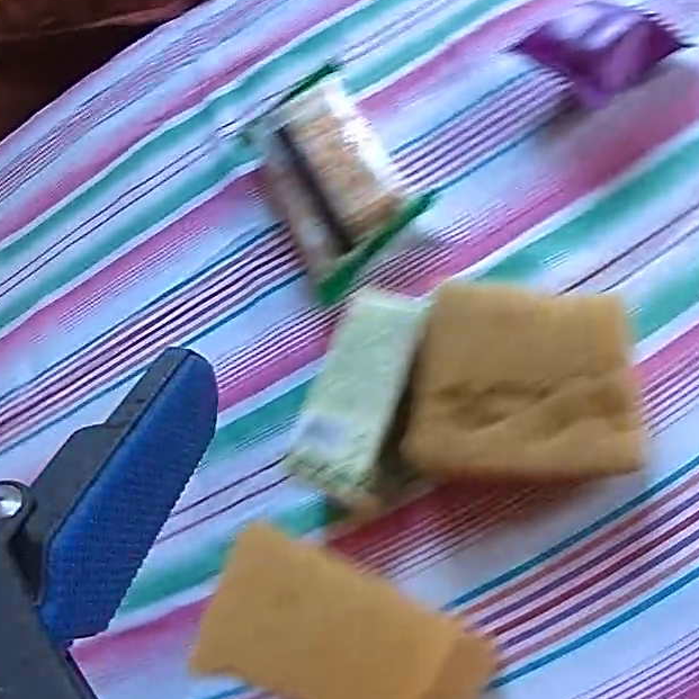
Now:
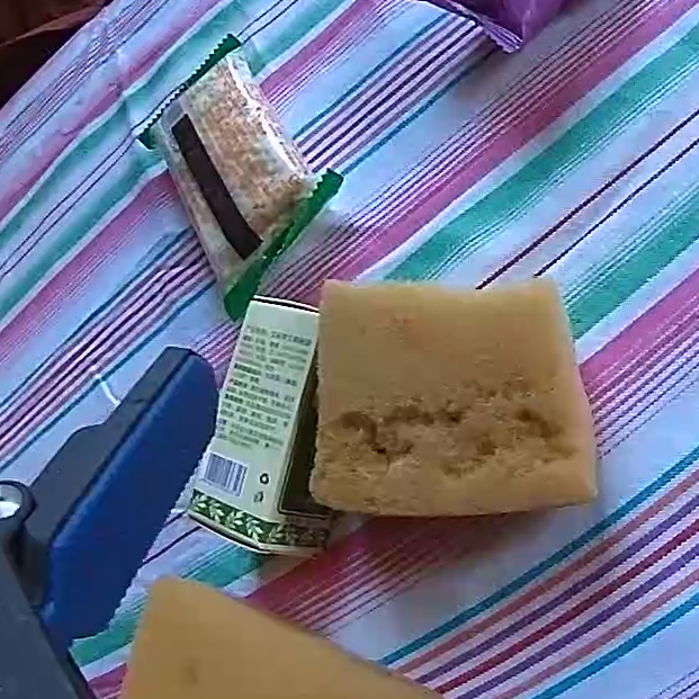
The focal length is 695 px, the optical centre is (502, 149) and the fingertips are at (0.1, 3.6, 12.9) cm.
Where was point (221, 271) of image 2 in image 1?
[316, 263]
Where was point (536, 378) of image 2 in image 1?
[603, 371]
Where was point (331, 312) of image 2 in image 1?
[440, 302]
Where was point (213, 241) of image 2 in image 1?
[312, 236]
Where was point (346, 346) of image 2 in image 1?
[450, 331]
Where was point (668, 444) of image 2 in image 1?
out of view
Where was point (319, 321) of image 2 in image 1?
[426, 309]
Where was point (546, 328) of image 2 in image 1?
[614, 331]
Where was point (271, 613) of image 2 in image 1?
[343, 562]
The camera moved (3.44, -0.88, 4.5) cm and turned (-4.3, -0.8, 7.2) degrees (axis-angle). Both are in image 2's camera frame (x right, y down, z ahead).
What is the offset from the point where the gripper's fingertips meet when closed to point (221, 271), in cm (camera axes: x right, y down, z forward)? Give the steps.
Same point in image 1: (316, 263)
Lens distortion: too large to triangulate
Depth ≈ 22.9 cm
Right of the camera ≈ -10.0 cm
Down from the camera ≈ 4.3 cm
Offset = (right, down, depth) − fingertips = (-10.0, 4.3, 22.9) − (0.1, 3.6, 12.9) = (-10.1, 0.7, 10.0) cm
Between the fingers? no
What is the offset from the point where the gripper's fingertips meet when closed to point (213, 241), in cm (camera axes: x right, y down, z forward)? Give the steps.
Same point in image 1: (312, 236)
Lens distortion: too large to triangulate
Depth ≈ 23.3 cm
Right of the camera ≈ -10.4 cm
Down from the camera ≈ 3.3 cm
Offset = (right, down, depth) − fingertips = (-10.4, 3.3, 23.3) − (0.1, 3.6, 12.9) = (-10.5, -0.3, 10.4) cm
Between the fingers? no
